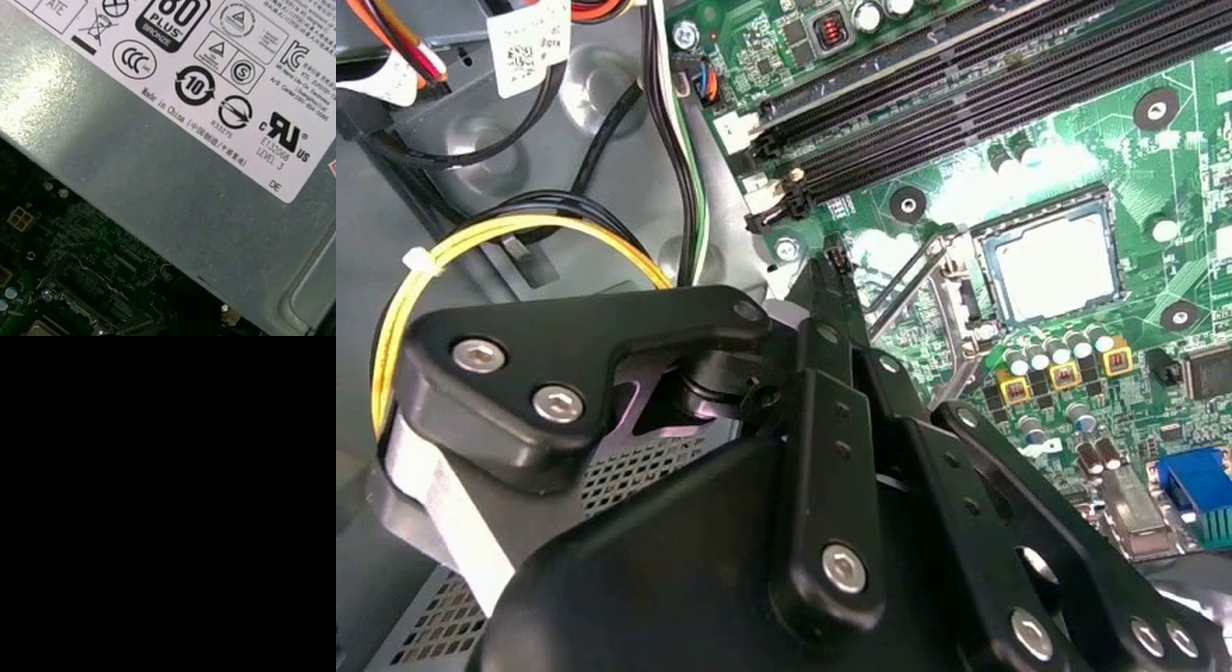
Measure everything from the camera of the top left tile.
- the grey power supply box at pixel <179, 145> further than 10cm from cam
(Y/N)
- N
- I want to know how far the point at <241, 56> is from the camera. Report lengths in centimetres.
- around 6.4cm
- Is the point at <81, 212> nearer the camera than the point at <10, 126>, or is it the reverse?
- the point at <10, 126>
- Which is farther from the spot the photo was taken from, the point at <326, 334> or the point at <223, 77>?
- the point at <326, 334>
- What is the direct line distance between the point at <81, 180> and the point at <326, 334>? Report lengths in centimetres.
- around 20.7cm
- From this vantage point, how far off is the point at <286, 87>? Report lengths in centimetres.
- around 6.4cm
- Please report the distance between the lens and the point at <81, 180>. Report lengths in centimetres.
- around 6.2cm
